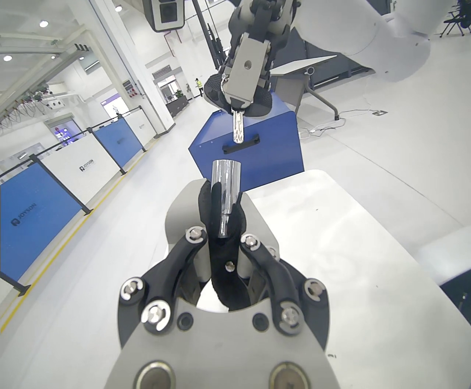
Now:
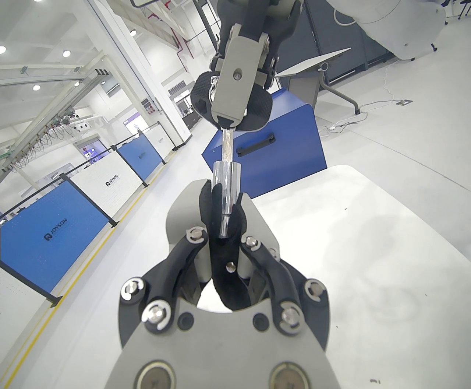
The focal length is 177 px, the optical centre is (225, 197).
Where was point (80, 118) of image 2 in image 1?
[53, 95]
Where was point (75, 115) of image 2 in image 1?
[48, 91]
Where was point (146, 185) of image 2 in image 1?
[124, 172]
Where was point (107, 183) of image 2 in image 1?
[81, 168]
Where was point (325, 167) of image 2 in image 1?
[302, 170]
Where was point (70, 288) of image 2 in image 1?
[39, 276]
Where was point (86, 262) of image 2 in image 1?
[56, 251]
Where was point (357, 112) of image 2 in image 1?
[336, 118]
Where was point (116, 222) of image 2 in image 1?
[90, 210]
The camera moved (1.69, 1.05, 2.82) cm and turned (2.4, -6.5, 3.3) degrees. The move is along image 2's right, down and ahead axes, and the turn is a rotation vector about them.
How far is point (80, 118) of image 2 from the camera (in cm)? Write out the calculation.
Match in image 1: (53, 95)
Lens distortion: too large to triangulate
Estimated depth ~ 483.9 cm
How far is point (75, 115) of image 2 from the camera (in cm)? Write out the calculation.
Match in image 1: (48, 91)
Lens distortion: too large to triangulate
Estimated depth ~ 469.7 cm
